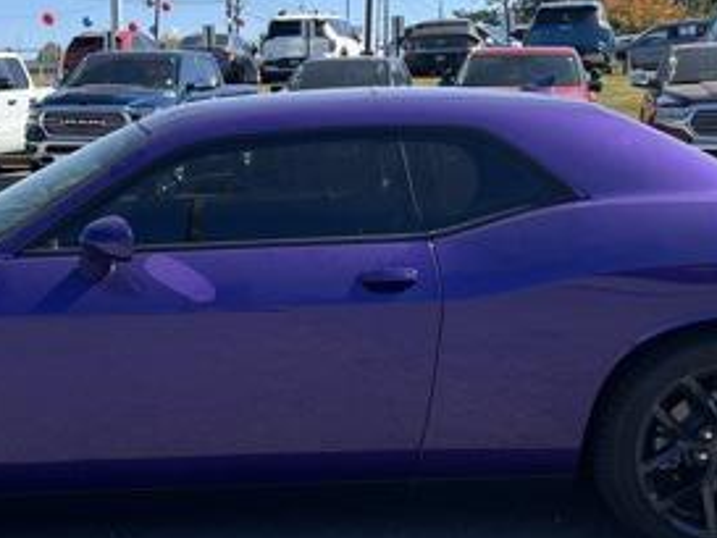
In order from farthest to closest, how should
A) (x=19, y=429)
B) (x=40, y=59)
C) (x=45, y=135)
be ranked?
(x=40, y=59), (x=45, y=135), (x=19, y=429)

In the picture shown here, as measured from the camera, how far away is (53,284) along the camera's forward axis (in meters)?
4.12

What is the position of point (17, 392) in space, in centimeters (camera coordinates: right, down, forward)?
(-105, 38, 409)

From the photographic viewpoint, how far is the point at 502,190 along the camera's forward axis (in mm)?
4389

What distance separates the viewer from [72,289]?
4110 mm

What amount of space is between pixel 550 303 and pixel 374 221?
60 cm

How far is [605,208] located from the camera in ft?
14.3

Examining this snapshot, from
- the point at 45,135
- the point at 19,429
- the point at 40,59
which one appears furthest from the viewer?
the point at 40,59

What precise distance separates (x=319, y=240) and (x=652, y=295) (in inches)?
41.1

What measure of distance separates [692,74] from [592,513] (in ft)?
38.4

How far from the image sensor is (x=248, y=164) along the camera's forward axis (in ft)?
14.4

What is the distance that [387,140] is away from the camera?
4.44m

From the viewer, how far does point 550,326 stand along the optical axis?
4.24 m

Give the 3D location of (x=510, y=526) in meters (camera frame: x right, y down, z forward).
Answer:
(0.53, 0.90, 4.74)

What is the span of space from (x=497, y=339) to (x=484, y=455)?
40 centimetres

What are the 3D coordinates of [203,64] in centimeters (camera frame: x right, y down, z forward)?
(-210, -277, 1826)

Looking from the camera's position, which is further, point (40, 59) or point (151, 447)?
point (40, 59)

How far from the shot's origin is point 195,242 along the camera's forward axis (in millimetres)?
4247

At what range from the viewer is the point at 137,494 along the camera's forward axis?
168 inches

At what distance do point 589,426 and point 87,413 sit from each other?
1.60 metres

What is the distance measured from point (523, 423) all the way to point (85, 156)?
5.71 ft

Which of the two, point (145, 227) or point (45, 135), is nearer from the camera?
point (145, 227)

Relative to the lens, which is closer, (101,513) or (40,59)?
(101,513)
